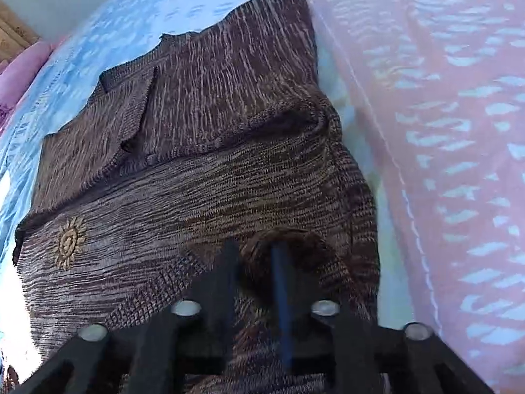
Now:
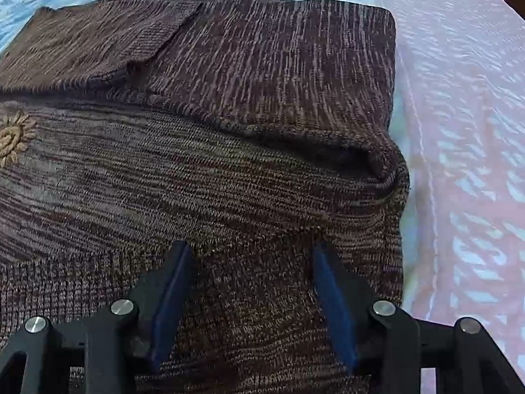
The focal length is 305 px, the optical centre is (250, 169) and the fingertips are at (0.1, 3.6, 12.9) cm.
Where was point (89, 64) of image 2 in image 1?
[99, 159]
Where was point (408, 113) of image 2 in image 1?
[335, 55]
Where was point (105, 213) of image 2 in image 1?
[150, 250]
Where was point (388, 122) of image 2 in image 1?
[313, 75]
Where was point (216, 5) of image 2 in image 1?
[166, 63]
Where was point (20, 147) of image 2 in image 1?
[80, 241]
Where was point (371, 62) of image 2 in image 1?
[288, 36]
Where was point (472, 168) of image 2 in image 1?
[407, 65]
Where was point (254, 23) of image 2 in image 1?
[196, 61]
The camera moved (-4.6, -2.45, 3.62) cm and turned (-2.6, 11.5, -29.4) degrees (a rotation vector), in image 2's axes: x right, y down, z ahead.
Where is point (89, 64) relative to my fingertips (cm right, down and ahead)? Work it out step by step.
Same point in image 1: (99, 159)
Lens distortion: too large to triangulate
Depth by eye ≈ 19.9 cm
Right of the camera ≈ -12.2 cm
Down from the camera ≈ -8.0 cm
From the fingertips = (right, down, depth) - fingertips = (-12.2, -8.0, 19.9) - (0.1, 3.6, 12.9) = (-12.3, -11.6, 7.0) cm
Between the fingers? no
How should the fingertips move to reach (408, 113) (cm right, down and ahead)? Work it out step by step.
Same point in image 1: (335, 55)
Lens distortion: too large to triangulate
Depth by eye ≈ 17.4 cm
Right of the camera ≈ 10.1 cm
Down from the camera ≈ -3.6 cm
From the fingertips = (right, down, depth) - fingertips = (10.1, -3.6, 17.4) - (0.1, 3.6, 12.9) = (10.0, -7.2, 4.5) cm
Between the fingers? no
